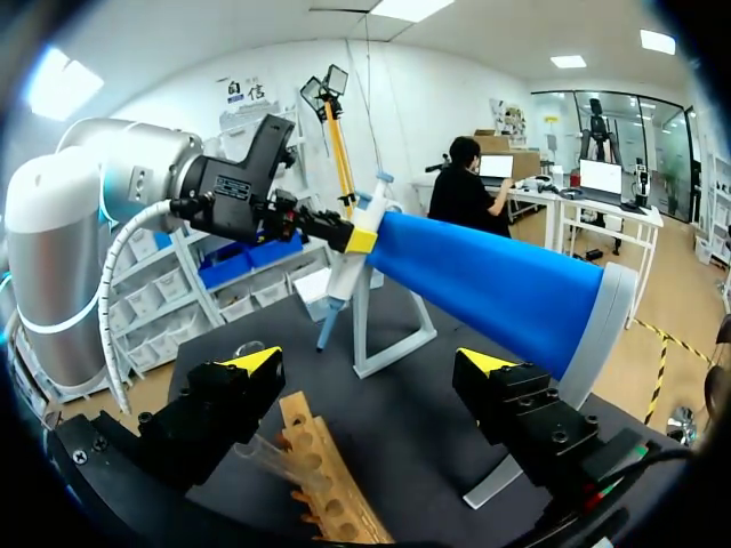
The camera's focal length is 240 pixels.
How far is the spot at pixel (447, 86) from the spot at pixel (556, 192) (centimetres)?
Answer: about 246 cm
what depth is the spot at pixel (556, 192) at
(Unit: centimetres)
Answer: about 118 cm
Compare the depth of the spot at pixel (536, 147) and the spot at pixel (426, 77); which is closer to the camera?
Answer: the spot at pixel (426, 77)
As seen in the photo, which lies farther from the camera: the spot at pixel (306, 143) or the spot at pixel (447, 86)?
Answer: the spot at pixel (447, 86)
